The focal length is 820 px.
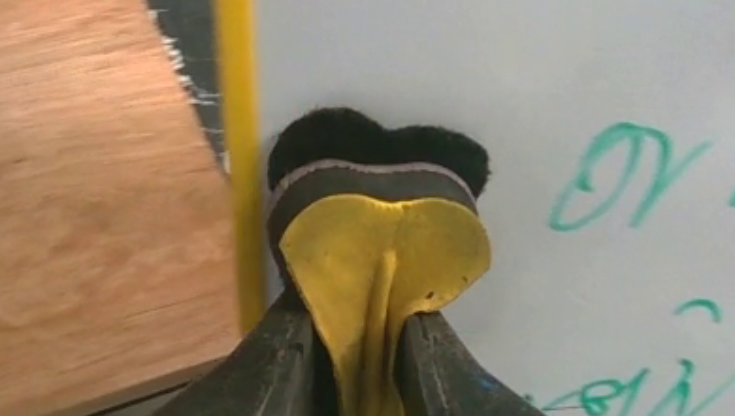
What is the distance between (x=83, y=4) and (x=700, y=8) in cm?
25.2

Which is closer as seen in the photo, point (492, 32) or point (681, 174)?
point (492, 32)

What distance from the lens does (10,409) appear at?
0.232 m

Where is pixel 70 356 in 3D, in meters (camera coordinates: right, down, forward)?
(-0.090, 0.045, 0.246)

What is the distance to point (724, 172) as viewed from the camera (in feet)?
0.510

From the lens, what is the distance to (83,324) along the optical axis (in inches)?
9.93

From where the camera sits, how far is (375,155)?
0.136m

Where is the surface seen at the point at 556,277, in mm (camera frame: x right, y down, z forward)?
(38, 14, 161)

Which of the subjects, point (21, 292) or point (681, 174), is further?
point (21, 292)

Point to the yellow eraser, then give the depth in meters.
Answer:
(383, 230), 0.124 meters

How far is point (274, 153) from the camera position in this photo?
0.135 m

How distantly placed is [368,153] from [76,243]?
0.162 m

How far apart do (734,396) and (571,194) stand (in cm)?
7.6

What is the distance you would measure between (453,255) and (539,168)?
0.030 meters

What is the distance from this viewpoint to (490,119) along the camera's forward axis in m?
0.140

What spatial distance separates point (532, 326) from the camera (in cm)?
16.7

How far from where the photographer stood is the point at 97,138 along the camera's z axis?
290 millimetres
